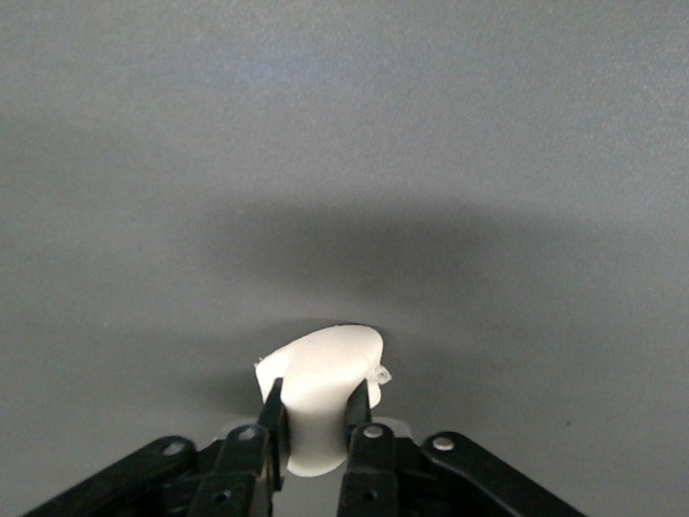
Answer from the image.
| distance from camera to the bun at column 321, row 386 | 5.5 in |
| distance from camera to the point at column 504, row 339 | 6.9 in |
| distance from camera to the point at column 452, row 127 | 5.9 in |
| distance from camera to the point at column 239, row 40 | 5.5 in |
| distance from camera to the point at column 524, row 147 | 6.0 in |
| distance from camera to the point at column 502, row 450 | 7.6 in |
